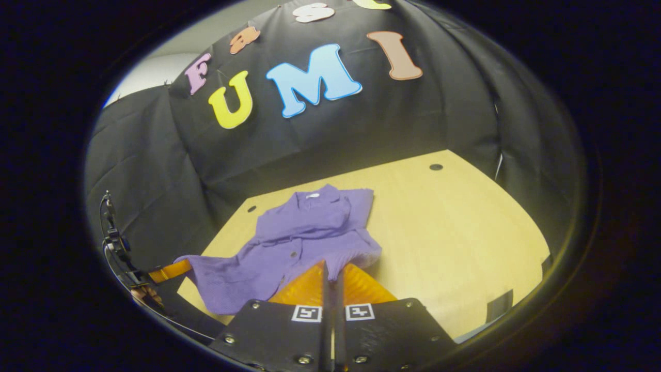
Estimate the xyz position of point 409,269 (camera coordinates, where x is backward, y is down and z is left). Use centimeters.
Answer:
(-25.0, 16.6, -14.5)

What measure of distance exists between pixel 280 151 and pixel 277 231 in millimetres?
444

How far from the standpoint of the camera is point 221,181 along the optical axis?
2.811 feet

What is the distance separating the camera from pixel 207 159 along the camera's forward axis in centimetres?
78.2

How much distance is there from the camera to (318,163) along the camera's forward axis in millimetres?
726

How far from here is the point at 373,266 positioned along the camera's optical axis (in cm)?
28.9

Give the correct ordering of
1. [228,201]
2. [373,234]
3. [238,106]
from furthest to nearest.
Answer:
1. [228,201]
2. [238,106]
3. [373,234]

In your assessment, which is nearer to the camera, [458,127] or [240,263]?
[240,263]

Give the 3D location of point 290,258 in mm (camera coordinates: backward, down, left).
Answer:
(-356, 181, 95)

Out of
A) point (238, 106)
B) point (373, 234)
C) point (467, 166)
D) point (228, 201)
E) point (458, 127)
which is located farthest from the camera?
point (228, 201)

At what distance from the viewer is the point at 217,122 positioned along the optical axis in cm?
65.0

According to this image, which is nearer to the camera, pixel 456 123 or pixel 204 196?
pixel 456 123

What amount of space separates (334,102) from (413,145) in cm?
38.7

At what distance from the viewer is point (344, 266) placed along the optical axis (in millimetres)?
129

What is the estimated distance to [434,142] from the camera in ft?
1.969

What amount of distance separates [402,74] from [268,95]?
560mm

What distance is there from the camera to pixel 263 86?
545 millimetres

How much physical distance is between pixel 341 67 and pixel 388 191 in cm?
54.3

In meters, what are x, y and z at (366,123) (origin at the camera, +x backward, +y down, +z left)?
(-0.594, -0.301, -0.140)

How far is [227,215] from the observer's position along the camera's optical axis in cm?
101.6

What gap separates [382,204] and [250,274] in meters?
0.415

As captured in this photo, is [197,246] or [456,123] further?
[197,246]

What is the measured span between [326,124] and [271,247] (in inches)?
21.31
